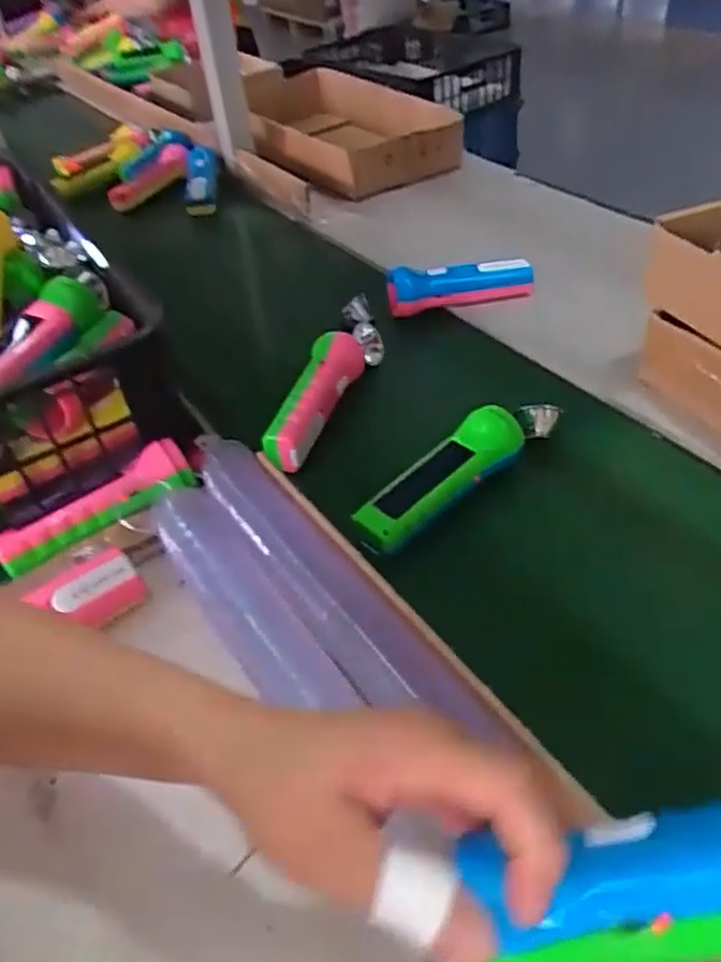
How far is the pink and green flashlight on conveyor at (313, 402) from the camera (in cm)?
66.9
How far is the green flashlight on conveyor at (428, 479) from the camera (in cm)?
57.5
